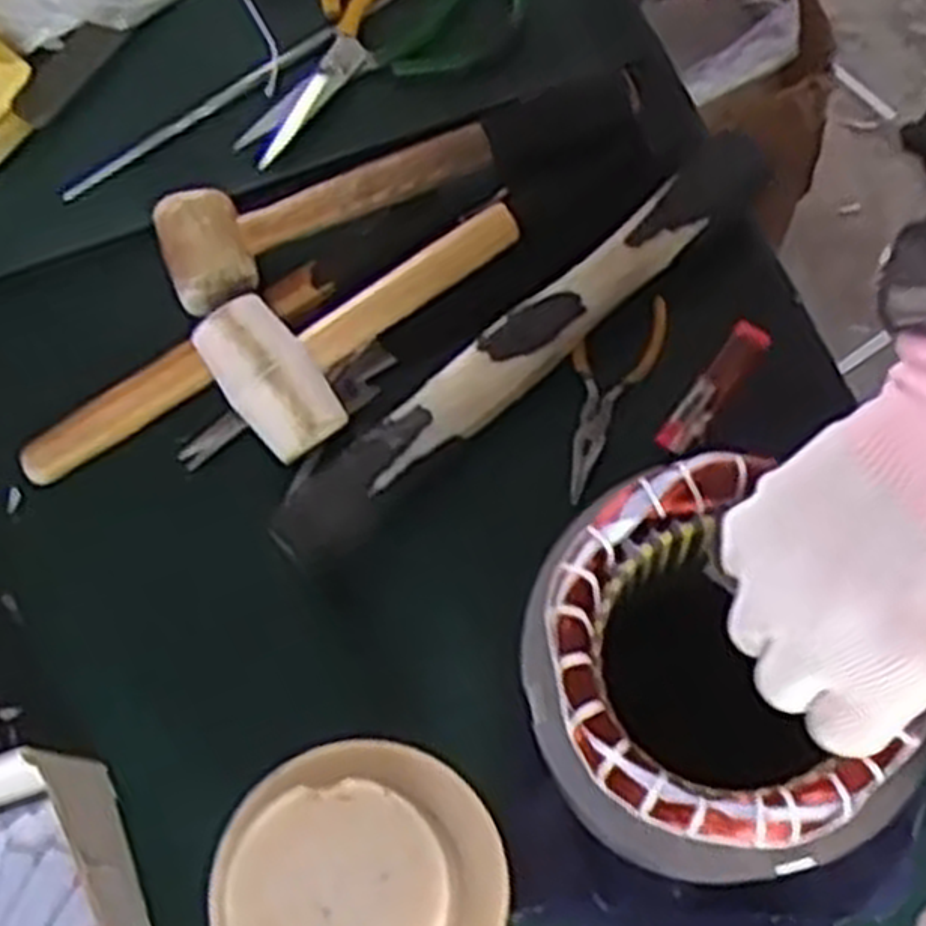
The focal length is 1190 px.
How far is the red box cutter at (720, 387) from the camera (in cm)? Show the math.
Opposite edges: (759, 327), (667, 453)
Physical size across the view: about 8.2 cm
Size in pixels = sqrt((759 - 667)^2 + (453 - 327)^2) = 156 px
Depth = focal length * physical size / size in pixels = 1190 * 8.2 / 156 = 62.6 cm
